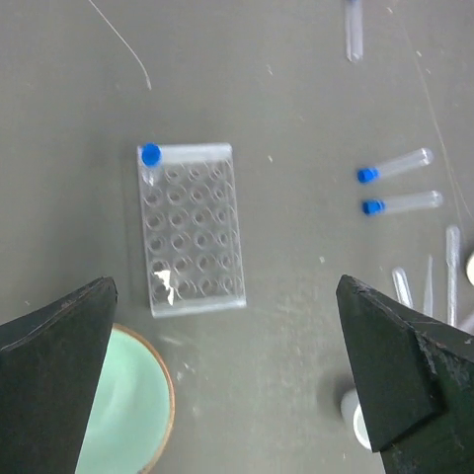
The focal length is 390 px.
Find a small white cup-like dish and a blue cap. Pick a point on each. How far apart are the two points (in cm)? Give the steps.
Small white cup-like dish: pixel (350, 405), depth ≈ 34.0 cm
Blue cap: pixel (150, 155), depth ≈ 25.1 cm
Offset in the image plane ≈ 25.8 cm
Depth offset = 34.0 − 25.1 = 8.9 cm
Total distance = √(offset in the image plane² + depth offset²) = √(25.8² + 8.9²) = 27.3 cm
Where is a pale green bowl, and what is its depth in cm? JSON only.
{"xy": [130, 424], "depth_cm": 29.2}
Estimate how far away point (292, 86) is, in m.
0.37
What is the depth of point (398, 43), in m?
0.40
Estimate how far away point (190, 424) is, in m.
0.33
